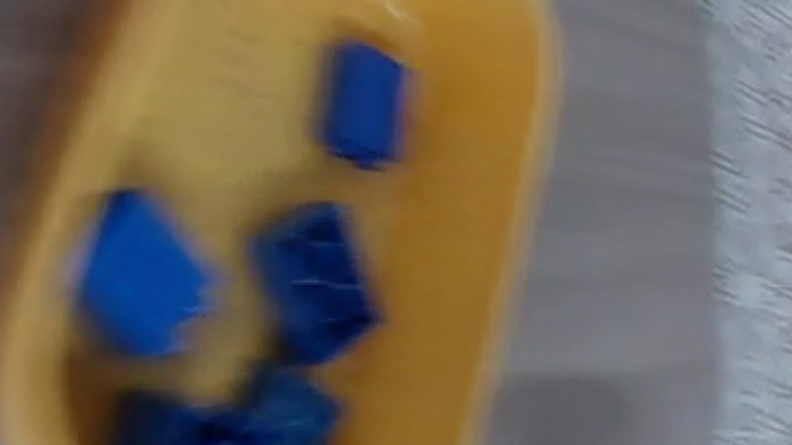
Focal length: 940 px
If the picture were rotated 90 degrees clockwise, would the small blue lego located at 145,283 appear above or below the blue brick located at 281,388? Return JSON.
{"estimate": "above"}

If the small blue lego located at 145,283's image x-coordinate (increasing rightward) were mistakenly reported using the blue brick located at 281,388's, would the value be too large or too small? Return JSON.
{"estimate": "too large"}

